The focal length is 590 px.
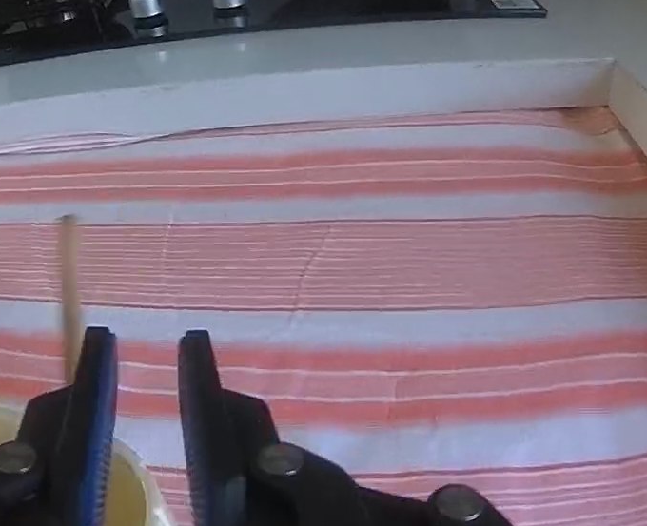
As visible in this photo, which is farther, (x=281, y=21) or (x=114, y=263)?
(x=281, y=21)

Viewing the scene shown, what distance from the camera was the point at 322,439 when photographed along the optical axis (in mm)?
286

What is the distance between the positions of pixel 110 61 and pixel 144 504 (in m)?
0.47

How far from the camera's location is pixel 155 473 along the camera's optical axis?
27.1 cm

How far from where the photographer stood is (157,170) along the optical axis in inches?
18.05

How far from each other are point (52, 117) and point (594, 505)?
0.50m

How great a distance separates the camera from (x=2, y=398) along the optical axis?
297 mm

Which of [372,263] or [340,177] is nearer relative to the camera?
[372,263]

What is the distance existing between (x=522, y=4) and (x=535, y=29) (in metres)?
0.05

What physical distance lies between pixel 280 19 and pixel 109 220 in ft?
0.89

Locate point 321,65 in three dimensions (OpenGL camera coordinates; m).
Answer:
(0.003, 0.163, -0.472)

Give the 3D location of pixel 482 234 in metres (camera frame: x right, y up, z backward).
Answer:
(0.111, 0.017, -0.393)

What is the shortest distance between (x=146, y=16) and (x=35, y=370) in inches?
15.82

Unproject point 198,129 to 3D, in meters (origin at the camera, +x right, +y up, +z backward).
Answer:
(-0.107, 0.116, -0.490)

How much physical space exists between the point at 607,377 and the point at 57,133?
47.7 centimetres

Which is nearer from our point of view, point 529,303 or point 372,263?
point 529,303

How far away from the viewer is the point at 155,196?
43.5 cm

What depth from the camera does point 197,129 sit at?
1.608ft

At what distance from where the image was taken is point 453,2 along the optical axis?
0.56 meters

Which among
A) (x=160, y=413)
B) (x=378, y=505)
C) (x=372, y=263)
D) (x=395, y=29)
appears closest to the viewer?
(x=378, y=505)

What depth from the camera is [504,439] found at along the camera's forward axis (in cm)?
28.1

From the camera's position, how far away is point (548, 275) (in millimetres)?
364

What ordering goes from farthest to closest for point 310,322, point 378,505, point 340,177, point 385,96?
point 385,96 → point 340,177 → point 310,322 → point 378,505
